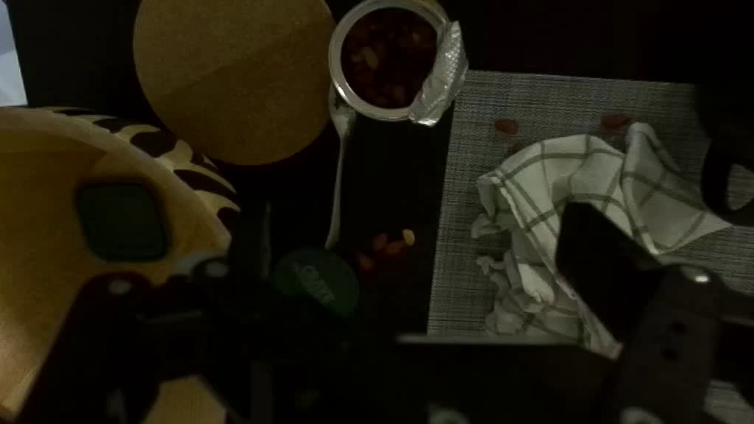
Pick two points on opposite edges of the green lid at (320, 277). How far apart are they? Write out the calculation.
Actual span ≈ 8.3 cm
Edge pixels: (278, 260), (359, 294)
Span in the image = √((359 - 278)² + (294 - 260)²) = 88 px
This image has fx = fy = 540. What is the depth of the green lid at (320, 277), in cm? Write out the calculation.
Depth = focal length · actual span / span in the image = 540 · 8.3 / 88 = 50.9 cm
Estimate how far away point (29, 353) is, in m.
0.50
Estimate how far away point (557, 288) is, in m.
0.38
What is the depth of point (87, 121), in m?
0.33
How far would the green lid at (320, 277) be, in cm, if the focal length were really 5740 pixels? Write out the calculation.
Depth = focal length · actual span / span in the image = 5740 · 8.3 / 88 = 541.4 cm
